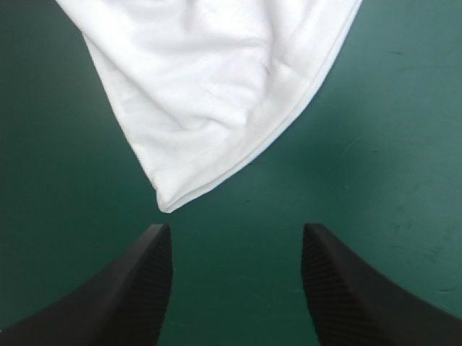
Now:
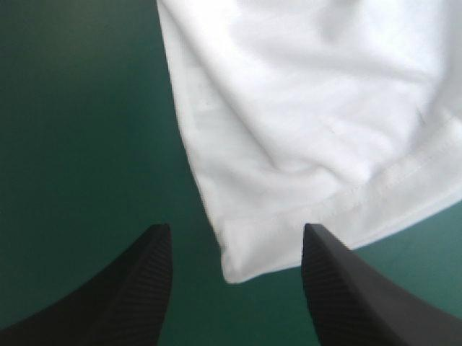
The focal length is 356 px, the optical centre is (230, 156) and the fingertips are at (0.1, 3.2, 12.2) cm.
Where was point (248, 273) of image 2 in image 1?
[175, 203]
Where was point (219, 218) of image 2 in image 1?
[151, 171]
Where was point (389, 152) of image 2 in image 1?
[253, 99]
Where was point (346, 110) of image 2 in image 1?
[217, 77]
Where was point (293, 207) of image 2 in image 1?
[201, 153]
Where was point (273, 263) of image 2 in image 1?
[191, 194]
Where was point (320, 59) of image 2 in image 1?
[189, 45]
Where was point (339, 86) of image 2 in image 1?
[208, 61]
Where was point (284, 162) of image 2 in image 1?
[185, 122]
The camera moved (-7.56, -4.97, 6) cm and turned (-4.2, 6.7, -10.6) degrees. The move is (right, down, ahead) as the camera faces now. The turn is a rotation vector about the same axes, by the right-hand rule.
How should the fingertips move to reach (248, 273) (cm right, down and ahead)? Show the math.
Same point in image 1: (175, 203)
Lens distortion: small
Corrected for the turn = (175, 203) rotated by (4.2, -6.7, 10.6) degrees = (127, 163)
Disparity in x = 127 - 248 = -121 px
Pixels from centre = 127 - 230 = -103 px
Depth = (focal length * move right - pixels from centre * move ahead) / disparity = (356 * (-7.56) - (-103) * 6) / (-121) = (-2691.36 - (-618)) / (-121) = -2073.36 / (-121) = 17.1 cm
Right of the camera = (x - centre x) * depth / focal length = (248 - 230) * 17.1 / 356 = 0.9 cm
Down from the camera = (y - centre y) * depth / focal length = (273 - 156) * 17.1 / 356 = 5.6 cm
Offset = (right, down, depth) - fingertips = (0.9, 5.6, 17.1) - (0.1, 3.2, 12.2) = (0.8, 2.4, 4.9) cm
Is that point where the fingertips would close? no
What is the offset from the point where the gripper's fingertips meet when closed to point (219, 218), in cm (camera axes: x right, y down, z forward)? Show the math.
Same point in image 1: (151, 171)
Lens distortion: small
Corrected for the turn = (151, 171) rotated by (4.2, -6.7, 10.6) degrees = (107, 126)
Disparity in x = 107 - 219 = -112 px
Pixels from centre = 107 - 230 = -123 px
Depth = (focal length * move right - pixels from centre * move ahead) / disparity = (356 * (-7.56) - (-123) * 6) / (-112) = (-2691.36 - (-738)) / (-112) = -1953.36 / (-112) = 17.4 cm
Right of the camera = (x - centre x) * depth / focal length = (219 - 230) * 17.4 / 356 = -0.5 cm
Down from the camera = (y - centre y) * depth / focal length = (218 - 156) * 17.4 / 356 = 3.0 cm
Offset = (right, down, depth) - fingertips = (-0.5, 3.0, 17.4) - (0.1, 3.2, 12.2) = (-0.6, -0.2, 5.2) cm
Is that point where the fingertips would close? no
